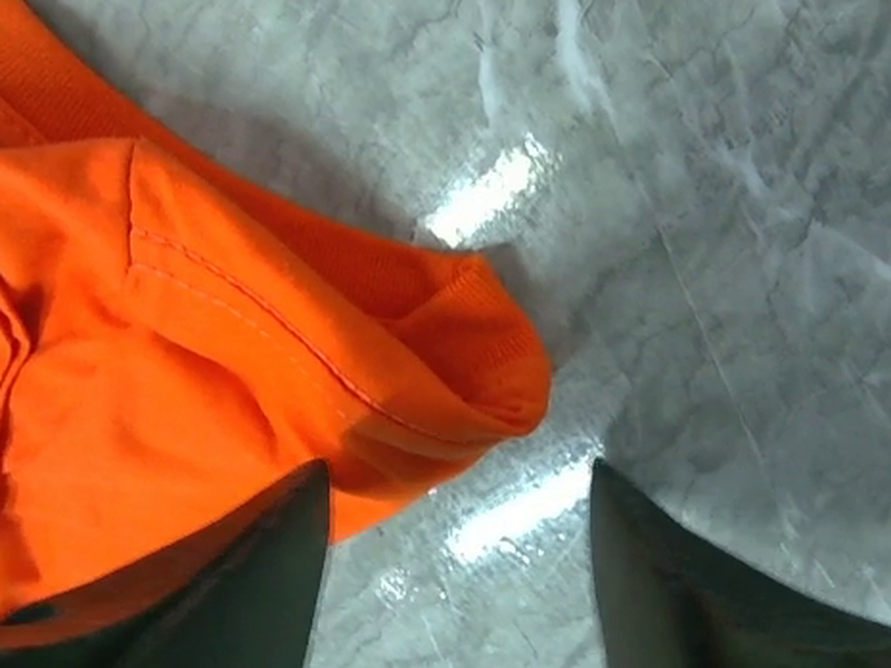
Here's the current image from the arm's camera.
How much farther forward along the approach axis is the orange cloth located at (x=112, y=335) than the fingertips? A rough figure will do. 0.03m.
I need to center on the orange cloth located at (x=112, y=335). Shift left or right? Left.
